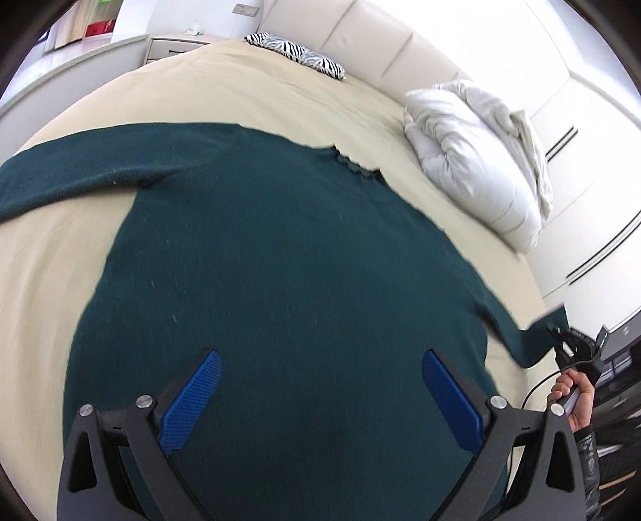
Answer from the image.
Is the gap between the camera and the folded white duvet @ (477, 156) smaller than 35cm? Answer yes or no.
No

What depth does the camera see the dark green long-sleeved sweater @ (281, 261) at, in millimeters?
About 200mm

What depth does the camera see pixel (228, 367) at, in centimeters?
About 13.8cm

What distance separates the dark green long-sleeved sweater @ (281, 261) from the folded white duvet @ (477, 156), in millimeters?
About 596mm

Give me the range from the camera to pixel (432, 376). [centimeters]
About 10.5cm

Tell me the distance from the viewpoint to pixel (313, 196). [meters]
About 0.269m

